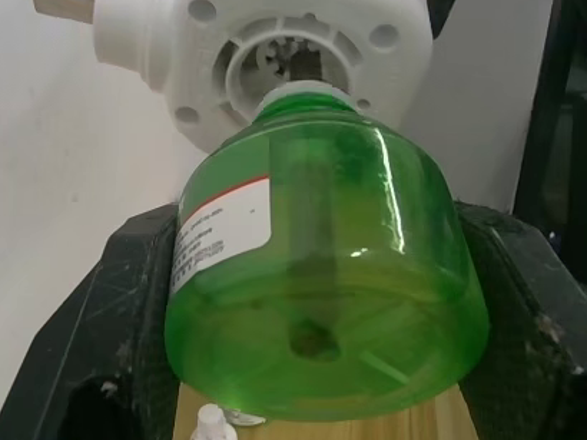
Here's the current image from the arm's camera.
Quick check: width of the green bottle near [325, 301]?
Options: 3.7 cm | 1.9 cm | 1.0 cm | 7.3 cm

3.7 cm

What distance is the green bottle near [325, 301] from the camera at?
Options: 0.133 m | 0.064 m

0.064 m

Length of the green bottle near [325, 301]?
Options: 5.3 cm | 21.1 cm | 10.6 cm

5.3 cm

